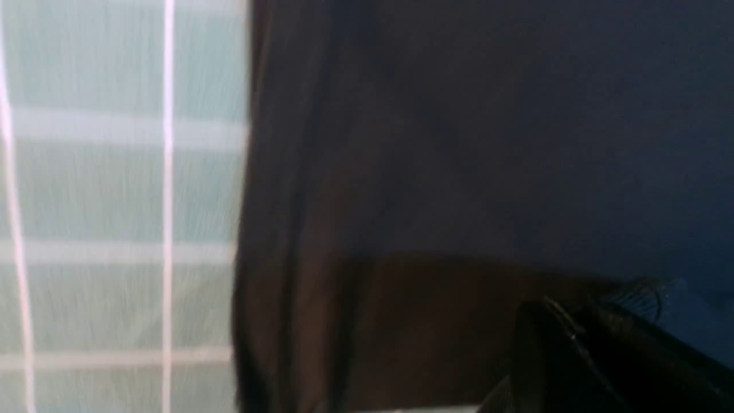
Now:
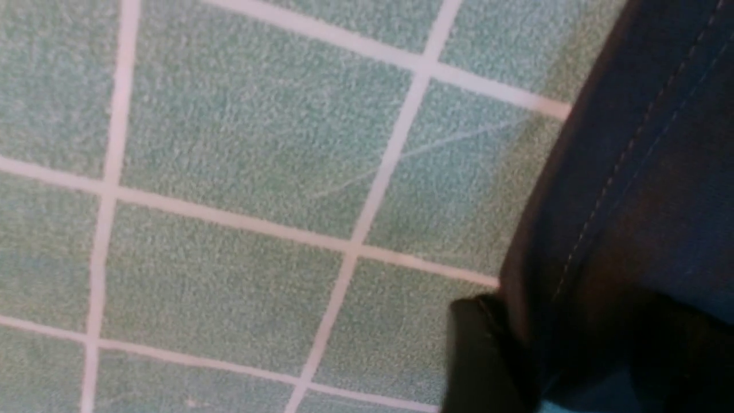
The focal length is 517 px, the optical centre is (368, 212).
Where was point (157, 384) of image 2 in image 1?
out of view
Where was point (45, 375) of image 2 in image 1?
out of view
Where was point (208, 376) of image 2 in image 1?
out of view
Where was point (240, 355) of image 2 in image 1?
out of view
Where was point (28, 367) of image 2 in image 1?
out of view
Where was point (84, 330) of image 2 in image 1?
out of view
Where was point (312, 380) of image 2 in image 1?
out of view
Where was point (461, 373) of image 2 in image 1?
on the gripper
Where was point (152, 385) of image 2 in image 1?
out of view
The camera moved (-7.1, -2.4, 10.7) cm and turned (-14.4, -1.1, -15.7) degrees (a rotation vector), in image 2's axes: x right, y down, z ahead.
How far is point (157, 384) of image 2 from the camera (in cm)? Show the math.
Same point in image 1: out of view, so can't triangulate
Estimated depth ≈ 12.3 cm
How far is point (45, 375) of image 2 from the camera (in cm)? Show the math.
Same point in image 1: out of view, so can't triangulate
Estimated depth ≈ 11.8 cm
